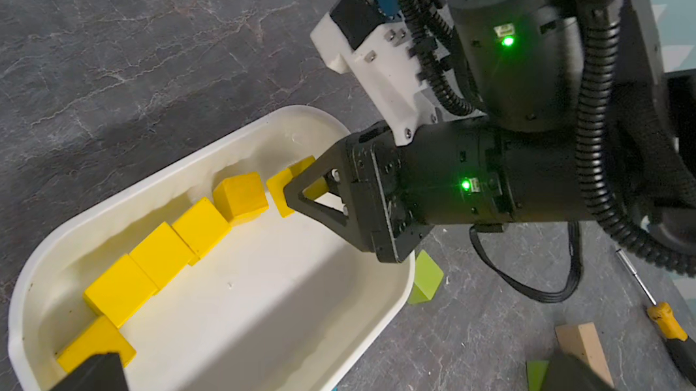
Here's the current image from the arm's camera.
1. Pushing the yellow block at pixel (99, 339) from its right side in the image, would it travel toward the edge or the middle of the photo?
the edge
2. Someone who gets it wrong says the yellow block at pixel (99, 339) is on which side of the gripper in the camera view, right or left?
right
